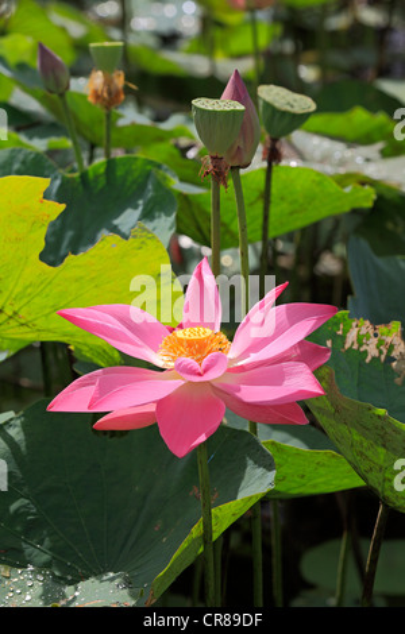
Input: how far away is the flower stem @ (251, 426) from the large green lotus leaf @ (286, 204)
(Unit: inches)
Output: Roughly 14.7 inches in a straight line.
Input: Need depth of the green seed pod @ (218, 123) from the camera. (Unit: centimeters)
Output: About 98.7 centimeters from the camera.
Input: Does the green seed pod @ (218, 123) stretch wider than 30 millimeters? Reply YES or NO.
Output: YES
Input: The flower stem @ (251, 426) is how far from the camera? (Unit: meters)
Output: Its depth is about 1.110 meters.
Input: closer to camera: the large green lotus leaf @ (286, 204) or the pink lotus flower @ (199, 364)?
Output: The closer one is the pink lotus flower.
